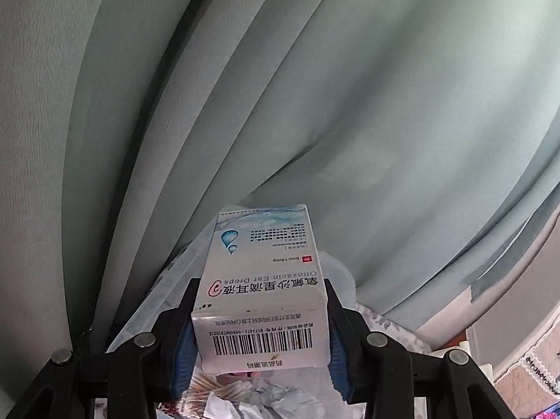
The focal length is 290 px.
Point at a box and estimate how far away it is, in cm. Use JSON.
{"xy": [259, 314], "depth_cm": 8.7}
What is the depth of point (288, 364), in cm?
9.0
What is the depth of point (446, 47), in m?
0.291
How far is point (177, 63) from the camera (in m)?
0.239
